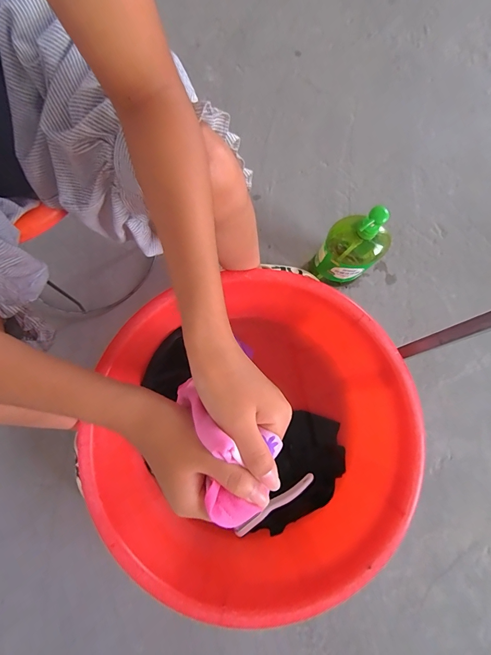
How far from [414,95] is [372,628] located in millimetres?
1306

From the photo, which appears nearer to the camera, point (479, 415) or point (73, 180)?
point (73, 180)

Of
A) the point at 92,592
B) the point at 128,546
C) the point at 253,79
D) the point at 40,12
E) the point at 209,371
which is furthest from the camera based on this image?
the point at 253,79

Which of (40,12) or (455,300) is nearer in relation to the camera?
(40,12)

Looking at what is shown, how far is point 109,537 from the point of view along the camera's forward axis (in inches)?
20.59

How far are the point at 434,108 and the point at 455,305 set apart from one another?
55.6cm

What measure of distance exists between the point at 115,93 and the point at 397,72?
1004 millimetres

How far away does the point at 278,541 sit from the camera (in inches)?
24.81

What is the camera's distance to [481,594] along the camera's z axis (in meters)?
0.693

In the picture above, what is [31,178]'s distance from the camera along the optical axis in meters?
0.406

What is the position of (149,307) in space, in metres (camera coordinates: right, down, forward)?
(-0.170, -0.036, 0.580)

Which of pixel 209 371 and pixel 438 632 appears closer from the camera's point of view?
pixel 209 371

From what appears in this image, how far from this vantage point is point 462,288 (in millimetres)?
796

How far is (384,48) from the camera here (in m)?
0.928

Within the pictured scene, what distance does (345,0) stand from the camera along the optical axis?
96.5cm

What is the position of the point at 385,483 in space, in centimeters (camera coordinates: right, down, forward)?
(25.5, 28.3, 59.3)

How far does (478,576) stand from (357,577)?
0.381 m

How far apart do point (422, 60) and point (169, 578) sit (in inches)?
53.88

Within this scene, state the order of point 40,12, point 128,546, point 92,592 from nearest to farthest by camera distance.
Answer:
point 40,12 → point 128,546 → point 92,592

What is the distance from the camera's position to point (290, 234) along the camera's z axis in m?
0.815

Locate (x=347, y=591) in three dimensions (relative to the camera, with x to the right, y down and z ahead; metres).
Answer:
(0.164, 0.422, 0.524)

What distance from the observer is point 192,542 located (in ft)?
1.970

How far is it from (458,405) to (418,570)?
36.2cm
